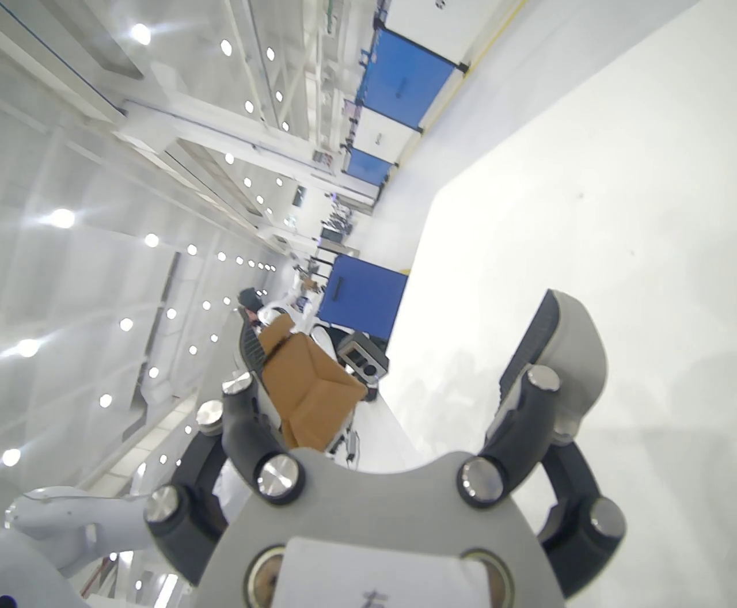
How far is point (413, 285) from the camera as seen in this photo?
0.734 m

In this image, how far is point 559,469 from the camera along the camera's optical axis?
0.247 ft

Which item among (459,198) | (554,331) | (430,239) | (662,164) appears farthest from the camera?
(430,239)

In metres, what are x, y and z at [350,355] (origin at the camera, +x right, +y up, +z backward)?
(-0.033, -0.077, -0.352)

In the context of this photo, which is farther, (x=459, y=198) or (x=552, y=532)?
(x=459, y=198)

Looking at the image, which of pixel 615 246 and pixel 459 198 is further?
pixel 459 198

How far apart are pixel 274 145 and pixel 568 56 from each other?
14.097 ft

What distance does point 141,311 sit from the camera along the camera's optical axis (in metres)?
4.753

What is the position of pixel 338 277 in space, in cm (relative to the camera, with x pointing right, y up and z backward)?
(-21.4, 9.6, -155.0)

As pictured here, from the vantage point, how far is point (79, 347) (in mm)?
3716

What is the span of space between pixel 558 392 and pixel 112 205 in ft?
18.219

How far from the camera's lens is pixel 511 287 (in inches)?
14.99

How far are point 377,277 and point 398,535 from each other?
152.8cm

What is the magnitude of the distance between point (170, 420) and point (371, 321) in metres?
5.980

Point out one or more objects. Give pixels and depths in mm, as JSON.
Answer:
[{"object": "carton", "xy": [311, 387], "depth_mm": 229}, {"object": "table", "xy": [575, 202], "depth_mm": 321}]

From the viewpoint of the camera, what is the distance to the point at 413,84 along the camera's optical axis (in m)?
3.454

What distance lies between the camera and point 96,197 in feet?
11.478

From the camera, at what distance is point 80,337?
12.171ft
